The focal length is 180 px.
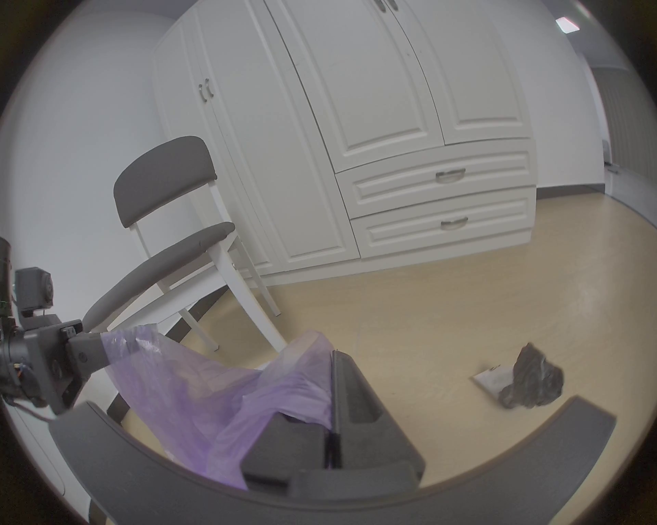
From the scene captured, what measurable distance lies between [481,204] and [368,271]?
1.807 ft

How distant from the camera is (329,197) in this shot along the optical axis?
2.155 feet

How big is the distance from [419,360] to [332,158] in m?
0.676

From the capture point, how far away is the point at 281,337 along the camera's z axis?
36.5cm

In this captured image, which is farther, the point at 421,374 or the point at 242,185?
the point at 242,185

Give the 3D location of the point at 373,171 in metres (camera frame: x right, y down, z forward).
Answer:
(0.152, -0.316, 0.565)

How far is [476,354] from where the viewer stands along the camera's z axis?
1.049ft

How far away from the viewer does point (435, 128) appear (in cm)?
44.2

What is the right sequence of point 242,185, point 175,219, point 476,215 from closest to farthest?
point 476,215 → point 242,185 → point 175,219

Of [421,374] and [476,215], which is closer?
[421,374]

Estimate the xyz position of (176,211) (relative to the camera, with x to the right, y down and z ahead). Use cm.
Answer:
(-90.9, -30.6, 83.2)

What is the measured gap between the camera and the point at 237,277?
286 mm

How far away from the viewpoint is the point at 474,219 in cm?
55.2

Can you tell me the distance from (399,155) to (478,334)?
1.941 feet

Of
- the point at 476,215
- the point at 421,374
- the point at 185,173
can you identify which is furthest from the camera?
the point at 476,215

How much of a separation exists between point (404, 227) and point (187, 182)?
0.788m

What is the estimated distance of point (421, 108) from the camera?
41.9 cm

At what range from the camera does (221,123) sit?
565 millimetres

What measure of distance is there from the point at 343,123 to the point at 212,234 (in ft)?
1.805

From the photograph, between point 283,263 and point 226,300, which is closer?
point 283,263

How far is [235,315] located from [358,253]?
2.286ft

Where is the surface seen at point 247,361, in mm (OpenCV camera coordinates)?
(-290, 351, 549)

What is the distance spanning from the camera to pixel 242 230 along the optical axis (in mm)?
832
